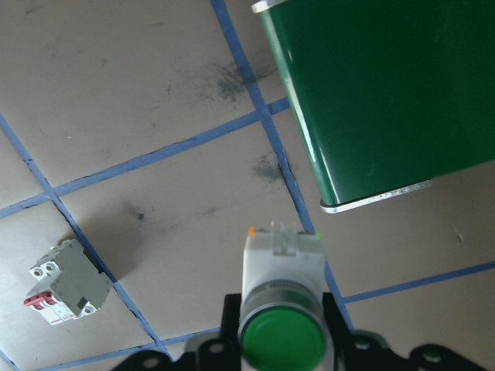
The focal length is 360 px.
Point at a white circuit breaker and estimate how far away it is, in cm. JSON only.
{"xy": [71, 290], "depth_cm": 37.2}
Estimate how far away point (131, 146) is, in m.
0.35
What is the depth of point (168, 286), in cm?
42.3
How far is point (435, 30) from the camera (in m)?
0.22
